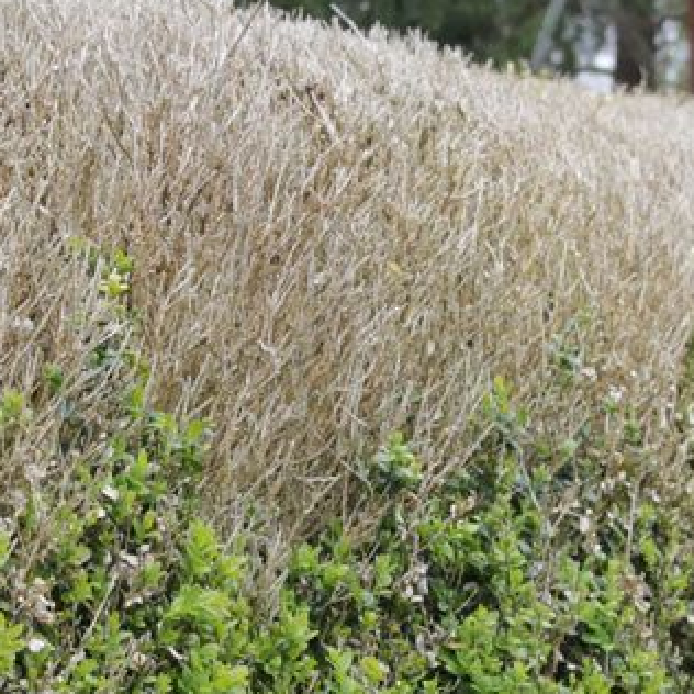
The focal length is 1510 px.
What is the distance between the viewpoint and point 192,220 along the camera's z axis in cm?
314

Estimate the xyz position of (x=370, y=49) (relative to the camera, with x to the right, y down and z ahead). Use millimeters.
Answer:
(66, -857, 4397)

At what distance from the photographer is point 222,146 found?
3.29m

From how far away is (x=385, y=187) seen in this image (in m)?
3.57

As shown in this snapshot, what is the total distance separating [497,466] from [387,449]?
0.33 meters

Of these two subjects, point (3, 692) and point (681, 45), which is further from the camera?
point (681, 45)

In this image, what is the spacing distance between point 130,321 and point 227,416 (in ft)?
0.88

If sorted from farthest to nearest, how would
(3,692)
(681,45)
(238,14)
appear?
(681,45), (238,14), (3,692)

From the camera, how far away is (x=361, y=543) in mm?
2958

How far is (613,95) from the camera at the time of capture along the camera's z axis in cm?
692

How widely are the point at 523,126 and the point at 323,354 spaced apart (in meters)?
1.58

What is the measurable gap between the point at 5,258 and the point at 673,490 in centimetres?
171

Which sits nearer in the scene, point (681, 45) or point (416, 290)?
point (416, 290)

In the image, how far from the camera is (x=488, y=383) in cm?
331

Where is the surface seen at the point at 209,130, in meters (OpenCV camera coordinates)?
(-0.30, -0.47, 3.30)

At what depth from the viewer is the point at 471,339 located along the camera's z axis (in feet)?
11.3

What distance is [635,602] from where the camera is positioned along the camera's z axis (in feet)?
10.6

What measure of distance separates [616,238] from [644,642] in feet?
4.03

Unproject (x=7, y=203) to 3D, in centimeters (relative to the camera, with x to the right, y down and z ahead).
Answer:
(-62, -26, 274)

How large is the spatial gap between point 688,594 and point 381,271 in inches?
41.5

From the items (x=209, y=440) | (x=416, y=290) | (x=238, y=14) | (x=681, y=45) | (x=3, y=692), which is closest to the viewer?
(x=3, y=692)

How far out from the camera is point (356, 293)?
3256mm
